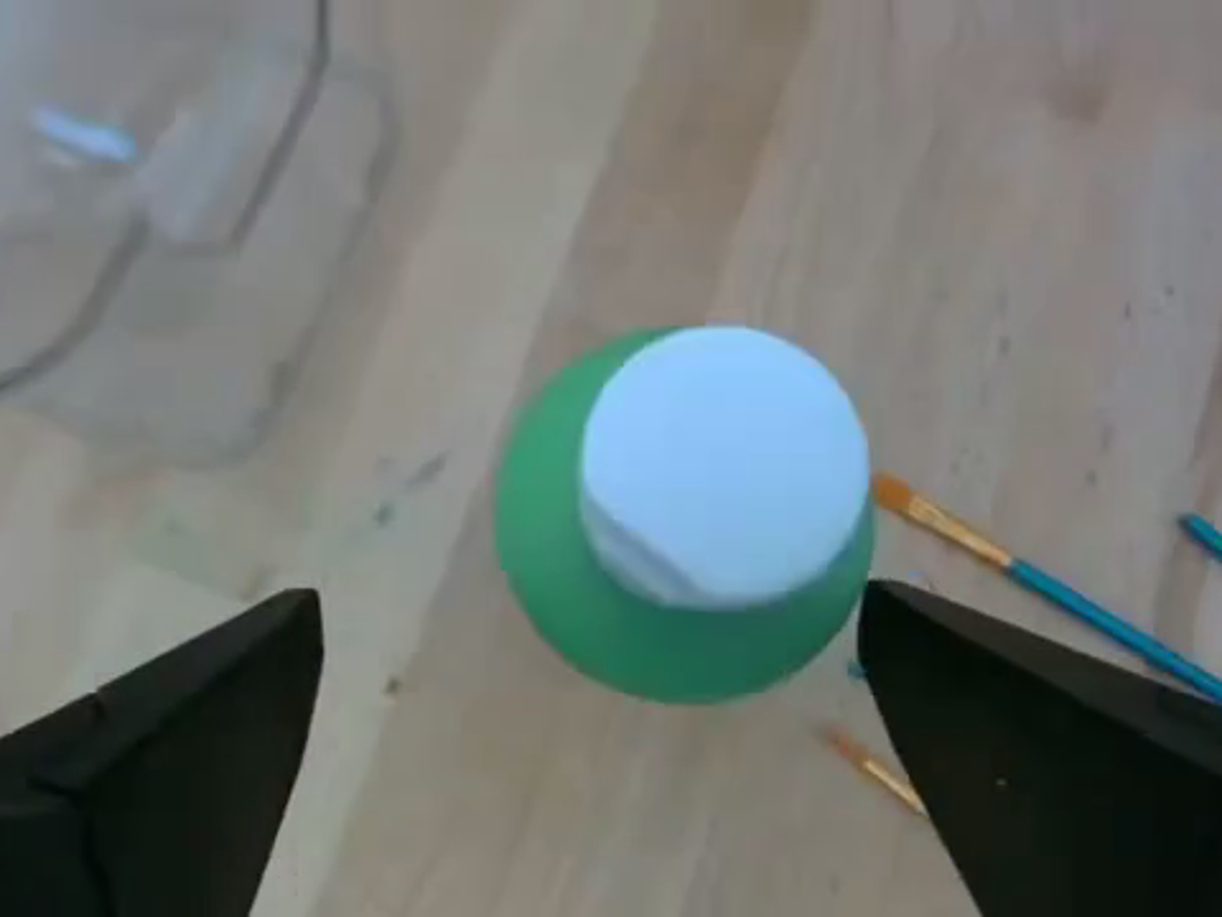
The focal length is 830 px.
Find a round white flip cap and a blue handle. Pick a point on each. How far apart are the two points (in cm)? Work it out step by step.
Round white flip cap: at (724, 447), depth ≈ 8.8 cm
Blue handle: at (1139, 640), depth ≈ 21.7 cm
Difference in the image plane ≈ 15.3 cm
Depth difference = 21.7 − 8.8 = 12.9 cm
Straight-line distance = √(difference in the image plane² + depth difference²) = √(15.3² + 12.9²) = 20.0 cm
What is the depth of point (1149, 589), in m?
0.222
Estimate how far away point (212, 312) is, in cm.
26.6
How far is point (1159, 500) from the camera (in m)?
0.227
